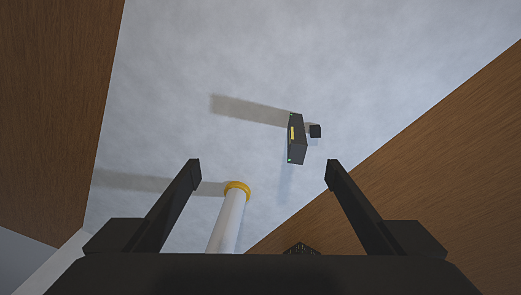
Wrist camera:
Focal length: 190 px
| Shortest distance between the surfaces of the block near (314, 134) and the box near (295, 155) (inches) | 1 |
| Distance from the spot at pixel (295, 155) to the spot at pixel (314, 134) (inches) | 6 |
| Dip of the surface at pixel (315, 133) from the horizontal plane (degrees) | 0 |
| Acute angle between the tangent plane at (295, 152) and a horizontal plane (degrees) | 0 |
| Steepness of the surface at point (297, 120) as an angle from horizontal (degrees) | 90 |
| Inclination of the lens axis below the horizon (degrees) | 58 |
